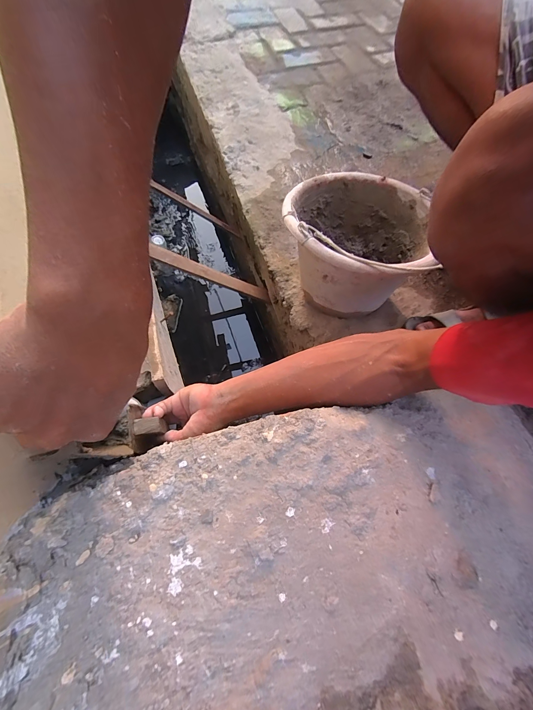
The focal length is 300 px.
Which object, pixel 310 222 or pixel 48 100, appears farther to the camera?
pixel 310 222

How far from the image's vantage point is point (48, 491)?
0.301 meters

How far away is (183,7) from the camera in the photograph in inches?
5.21

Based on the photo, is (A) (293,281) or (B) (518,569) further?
(A) (293,281)

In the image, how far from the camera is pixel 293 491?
0.919 ft

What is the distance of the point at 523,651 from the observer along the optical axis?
0.881ft

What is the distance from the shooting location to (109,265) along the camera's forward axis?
0.450 feet

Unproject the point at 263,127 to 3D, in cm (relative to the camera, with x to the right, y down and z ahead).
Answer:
(-0.9, -63.3, 82.5)

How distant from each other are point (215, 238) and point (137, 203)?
103.7cm

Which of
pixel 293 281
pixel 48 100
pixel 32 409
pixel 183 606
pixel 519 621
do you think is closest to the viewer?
pixel 48 100

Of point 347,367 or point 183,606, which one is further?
point 347,367

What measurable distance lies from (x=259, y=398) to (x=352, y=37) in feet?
4.653

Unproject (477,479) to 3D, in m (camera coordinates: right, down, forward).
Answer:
(0.241, 0.143, 0.339)

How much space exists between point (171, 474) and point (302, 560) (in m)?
0.143

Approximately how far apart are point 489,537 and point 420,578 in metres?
0.097

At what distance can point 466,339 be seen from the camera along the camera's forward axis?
27.0 centimetres

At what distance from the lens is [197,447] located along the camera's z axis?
0.995 ft

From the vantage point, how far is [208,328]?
4.461 ft

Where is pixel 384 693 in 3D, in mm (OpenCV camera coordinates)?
(93, 266, 233)

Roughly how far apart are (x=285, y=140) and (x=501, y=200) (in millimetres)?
786

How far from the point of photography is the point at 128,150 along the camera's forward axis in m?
0.128

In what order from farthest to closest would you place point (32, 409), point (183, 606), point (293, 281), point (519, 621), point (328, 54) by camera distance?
1. point (328, 54)
2. point (293, 281)
3. point (519, 621)
4. point (183, 606)
5. point (32, 409)
